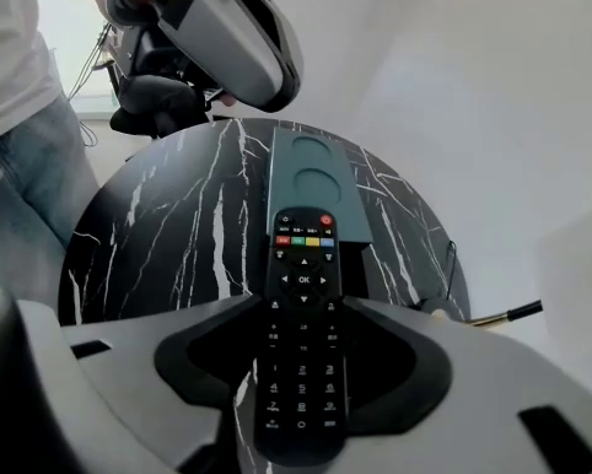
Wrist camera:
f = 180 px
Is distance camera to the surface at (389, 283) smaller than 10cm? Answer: no
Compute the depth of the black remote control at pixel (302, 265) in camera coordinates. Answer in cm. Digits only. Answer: 11.2
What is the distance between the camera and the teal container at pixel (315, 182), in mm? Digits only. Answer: 278
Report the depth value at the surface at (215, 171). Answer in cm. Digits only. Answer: 31.9
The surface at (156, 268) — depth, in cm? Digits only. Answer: 22.4
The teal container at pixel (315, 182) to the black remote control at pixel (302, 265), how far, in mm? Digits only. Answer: 197
